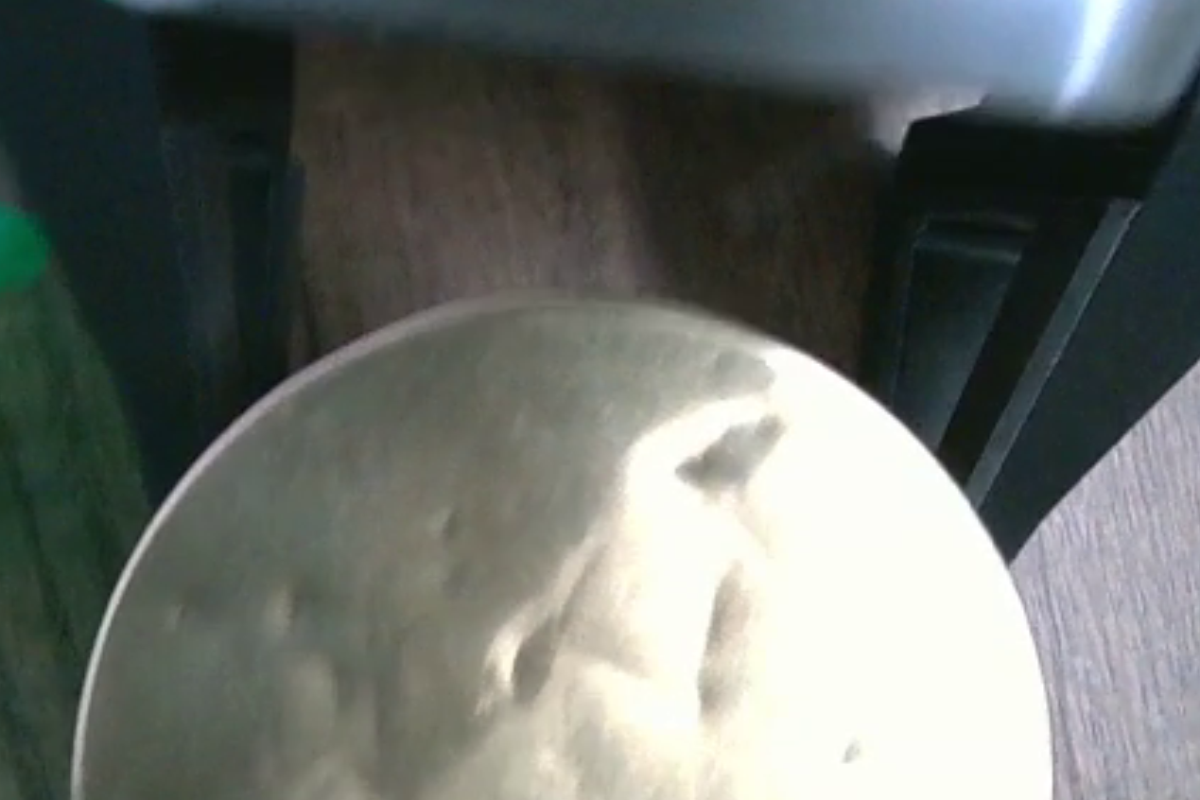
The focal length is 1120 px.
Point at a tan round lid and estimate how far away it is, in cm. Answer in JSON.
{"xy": [560, 784], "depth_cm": 9.2}
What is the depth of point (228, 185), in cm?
10.6
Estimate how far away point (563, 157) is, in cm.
15.8
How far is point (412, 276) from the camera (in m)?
0.158
